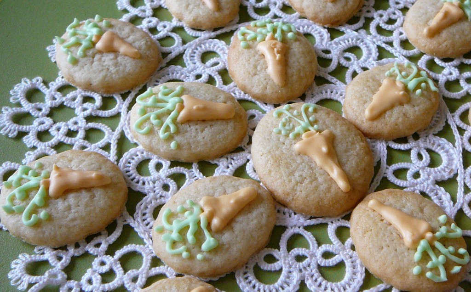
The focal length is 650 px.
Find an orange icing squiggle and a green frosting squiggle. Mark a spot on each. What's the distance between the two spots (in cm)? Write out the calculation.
Orange icing squiggle: pixel (72, 180), depth ≈ 31.4 cm
Green frosting squiggle: pixel (190, 233), depth ≈ 29.9 cm
Offset in the image plane ≈ 6.2 cm
Depth offset = 31.4 - 29.9 = 1.5 cm
Distance = √(offset in the image plane² + depth offset²) = √(6.2² + 1.5²) = 6.4 cm
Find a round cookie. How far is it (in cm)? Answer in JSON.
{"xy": [226, 237], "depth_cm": 30.2}
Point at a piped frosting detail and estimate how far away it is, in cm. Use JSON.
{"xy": [175, 111], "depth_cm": 33.3}
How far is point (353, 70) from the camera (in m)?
0.365
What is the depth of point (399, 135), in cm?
33.9
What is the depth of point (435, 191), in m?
0.325
